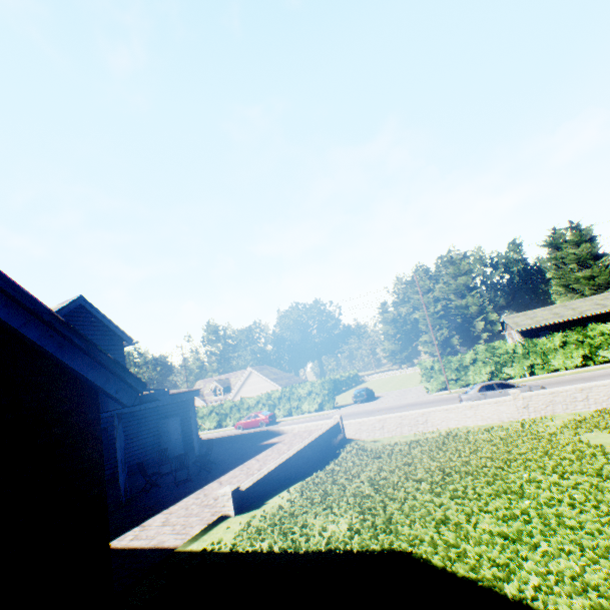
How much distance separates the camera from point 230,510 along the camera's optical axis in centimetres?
843

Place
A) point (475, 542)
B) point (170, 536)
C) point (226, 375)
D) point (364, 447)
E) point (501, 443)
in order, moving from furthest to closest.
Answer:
point (226, 375) → point (364, 447) → point (501, 443) → point (170, 536) → point (475, 542)

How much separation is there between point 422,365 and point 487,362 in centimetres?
596

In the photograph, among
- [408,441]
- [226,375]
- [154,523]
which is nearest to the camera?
[154,523]

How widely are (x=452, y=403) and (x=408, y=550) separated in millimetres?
22863

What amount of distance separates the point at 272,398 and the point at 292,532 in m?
34.0

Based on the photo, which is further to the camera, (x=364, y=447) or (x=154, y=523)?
(x=364, y=447)

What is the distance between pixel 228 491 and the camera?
849 centimetres

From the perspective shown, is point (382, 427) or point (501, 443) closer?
point (501, 443)

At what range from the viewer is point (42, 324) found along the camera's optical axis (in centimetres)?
331

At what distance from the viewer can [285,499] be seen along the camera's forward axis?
355 inches

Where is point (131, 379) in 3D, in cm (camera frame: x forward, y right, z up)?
(397, -217, -94)

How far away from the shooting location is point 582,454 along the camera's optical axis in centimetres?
804

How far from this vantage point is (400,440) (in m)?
17.4

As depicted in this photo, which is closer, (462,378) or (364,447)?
(364,447)

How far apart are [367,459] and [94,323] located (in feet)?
50.0

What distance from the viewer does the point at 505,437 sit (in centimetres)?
1263

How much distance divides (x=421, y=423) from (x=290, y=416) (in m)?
24.2

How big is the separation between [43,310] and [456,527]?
700 centimetres

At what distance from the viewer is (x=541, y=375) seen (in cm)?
2933

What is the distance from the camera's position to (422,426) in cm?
1830

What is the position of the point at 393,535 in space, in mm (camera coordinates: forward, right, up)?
(5749, 1582, -4154)

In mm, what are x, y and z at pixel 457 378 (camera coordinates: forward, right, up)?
(33205, 15661, -7604)
